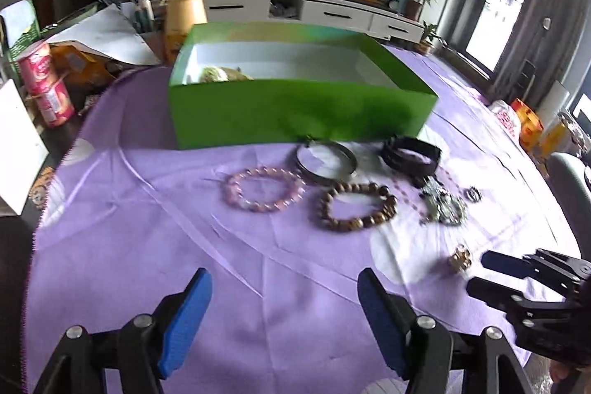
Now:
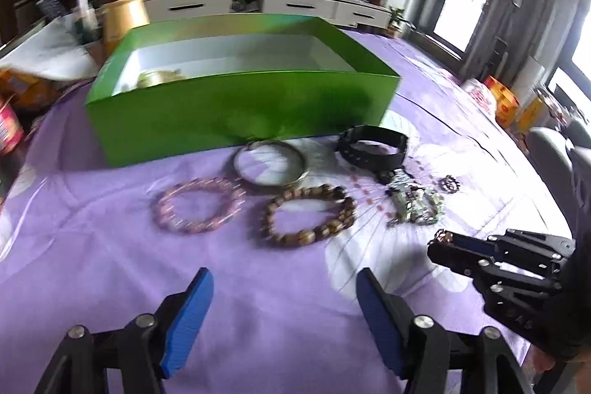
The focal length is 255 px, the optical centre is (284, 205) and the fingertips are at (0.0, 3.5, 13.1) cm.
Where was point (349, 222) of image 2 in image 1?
[391, 215]
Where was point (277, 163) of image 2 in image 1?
[332, 161]
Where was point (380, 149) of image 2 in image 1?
[416, 158]
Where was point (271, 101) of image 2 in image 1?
[326, 107]
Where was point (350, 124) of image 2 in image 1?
[393, 134]
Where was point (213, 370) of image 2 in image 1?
[271, 331]
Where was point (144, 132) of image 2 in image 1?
[212, 121]
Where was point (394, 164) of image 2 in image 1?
[427, 172]
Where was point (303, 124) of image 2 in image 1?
[353, 130]
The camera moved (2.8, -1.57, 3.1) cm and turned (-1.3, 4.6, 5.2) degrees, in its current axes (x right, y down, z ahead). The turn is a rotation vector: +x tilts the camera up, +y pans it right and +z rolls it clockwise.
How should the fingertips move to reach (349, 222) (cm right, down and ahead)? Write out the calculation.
Same point in image 1: (391, 215)
Lens distortion: small
Corrected for the turn = (391, 215) rotated by (1.3, -4.6, -5.2) degrees = (368, 200)
Parallax in y = 200 − 222 = -22 px
Pixels from centre = 200 − 205 = -5 px
Depth = (focal length × move down − pixels from centre × move ahead) ÷ parallax = (255 × (-1.57) − (-5) × 3.1) ÷ (-22) = (-400.35 − (-15.5)) ÷ (-22) = -384.85 ÷ (-22) = 17.5 cm
Right of the camera = (x − centre x) × depth ÷ focal length = (349 − 284) × 17.5 ÷ 255 = 4.5 cm
Down from the camera = (y − centre y) × depth ÷ focal length = (222 − 205) × 17.5 ÷ 255 = 1.2 cm
Offset = (right, down, depth) − fingertips = (4.5, 1.2, 17.5) − (0.0, 3.5, 13.1) = (4.5, -2.3, 4.4) cm
Would the fingertips close on that exact spot? no
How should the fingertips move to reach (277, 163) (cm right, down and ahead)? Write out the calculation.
Same point in image 1: (332, 161)
Lens distortion: small
Corrected for the turn = (332, 161) rotated by (1.3, -4.6, -5.2) degrees = (307, 152)
Parallax in x = 307 − 277 = 30 px
Pixels from centre = 307 − 284 = 23 px
Depth = (focal length × move right − pixels from centre × move ahead) ÷ parallax = (255 × 2.8 − 23 × 3.1) ÷ 30 = (714 − 71.3) ÷ 30 = 642.7 ÷ 30 = 21.4 cm
Right of the camera = (x − centre x) × depth ÷ focal length = (277 − 284) × 21.4 ÷ 255 = -0.6 cm
Down from the camera = (y − centre y) × depth ÷ focal length = (163 − 205) × 21.4 ÷ 255 = -3.5 cm
Offset = (right, down, depth) − fingertips = (-0.6, -3.5, 21.4) − (0.0, 3.5, 13.1) = (-0.6, -7.0, 8.3) cm
Would the fingertips close on that exact spot? no
